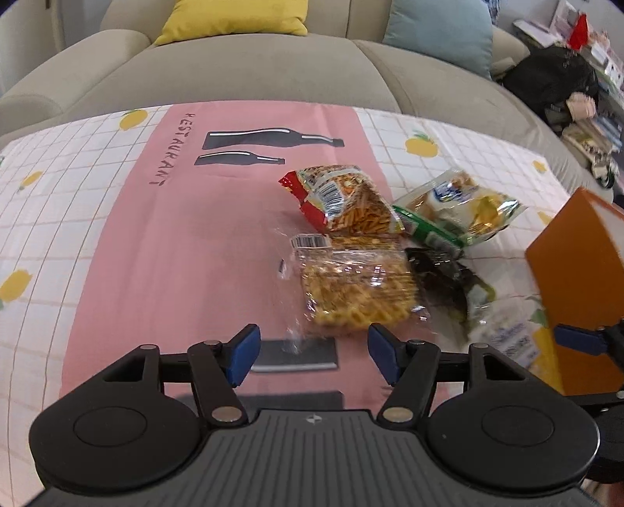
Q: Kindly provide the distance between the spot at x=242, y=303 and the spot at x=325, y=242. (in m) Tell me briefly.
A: Just about 0.076 m.
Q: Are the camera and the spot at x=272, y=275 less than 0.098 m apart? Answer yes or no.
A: no
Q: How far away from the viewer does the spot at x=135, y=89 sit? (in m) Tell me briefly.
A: 0.410 m or so.
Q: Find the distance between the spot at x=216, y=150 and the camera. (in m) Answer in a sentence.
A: It's about 0.311 m away.
